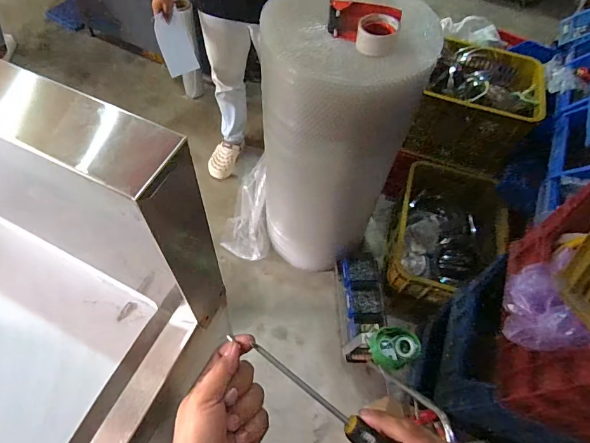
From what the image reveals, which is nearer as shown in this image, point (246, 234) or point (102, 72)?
point (246, 234)

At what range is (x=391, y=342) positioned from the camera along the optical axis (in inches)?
45.66

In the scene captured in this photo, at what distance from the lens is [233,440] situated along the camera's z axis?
364mm

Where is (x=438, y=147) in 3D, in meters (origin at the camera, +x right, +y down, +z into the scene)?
(0.566, -0.300, 1.543)

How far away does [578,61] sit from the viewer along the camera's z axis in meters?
1.466

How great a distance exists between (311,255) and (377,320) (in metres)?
0.344

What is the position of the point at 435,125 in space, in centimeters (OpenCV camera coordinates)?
(54.4, -37.7, 150.2)

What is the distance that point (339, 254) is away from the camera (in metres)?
1.542

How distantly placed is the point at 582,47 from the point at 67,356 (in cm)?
191.8

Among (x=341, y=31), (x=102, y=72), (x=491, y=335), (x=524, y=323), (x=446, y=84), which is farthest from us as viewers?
(x=102, y=72)

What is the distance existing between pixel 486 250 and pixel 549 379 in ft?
3.117

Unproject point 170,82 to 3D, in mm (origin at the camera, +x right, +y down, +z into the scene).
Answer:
(-745, -824, 2173)

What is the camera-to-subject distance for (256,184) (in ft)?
5.756

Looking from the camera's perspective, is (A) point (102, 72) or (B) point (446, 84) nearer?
(B) point (446, 84)

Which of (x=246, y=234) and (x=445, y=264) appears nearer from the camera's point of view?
(x=445, y=264)

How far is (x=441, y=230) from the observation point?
1614 mm

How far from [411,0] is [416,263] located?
898 millimetres

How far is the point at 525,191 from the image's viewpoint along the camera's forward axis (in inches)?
56.81

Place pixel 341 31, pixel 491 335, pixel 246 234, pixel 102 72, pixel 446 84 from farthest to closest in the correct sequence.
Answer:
pixel 102 72, pixel 246 234, pixel 446 84, pixel 491 335, pixel 341 31

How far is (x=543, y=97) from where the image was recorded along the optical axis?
1.352 m

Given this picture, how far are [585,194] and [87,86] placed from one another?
96.60 inches

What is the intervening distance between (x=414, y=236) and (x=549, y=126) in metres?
0.566

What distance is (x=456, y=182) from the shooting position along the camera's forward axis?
157.7 centimetres
